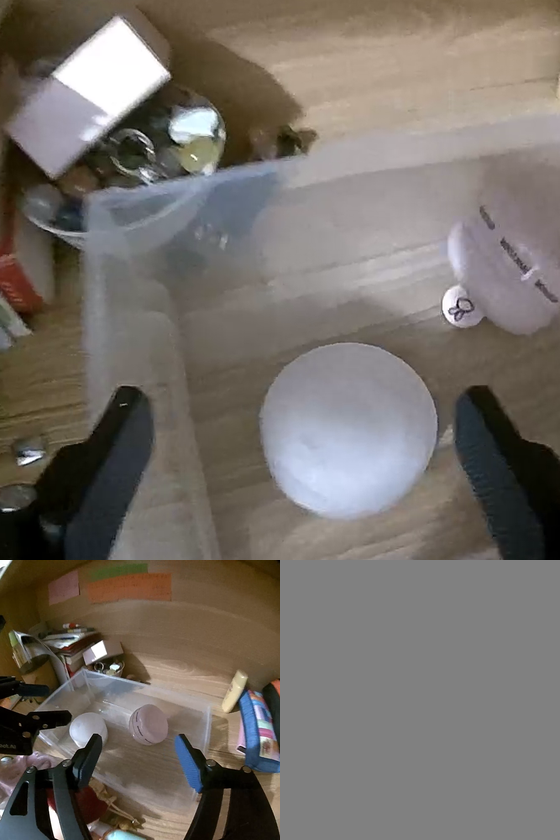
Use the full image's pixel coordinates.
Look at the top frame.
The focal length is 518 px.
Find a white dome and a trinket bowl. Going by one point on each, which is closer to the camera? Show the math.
White dome: pixel (348, 429), depth ~ 17.0 cm
Trinket bowl: pixel (145, 156), depth ~ 21.5 cm
Depths: 17.0 < 21.5
Answer: white dome
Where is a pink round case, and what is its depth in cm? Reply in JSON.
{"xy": [515, 265], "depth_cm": 18.7}
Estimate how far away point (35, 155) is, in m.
0.19
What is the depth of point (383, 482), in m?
0.16
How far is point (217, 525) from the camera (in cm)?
18.0
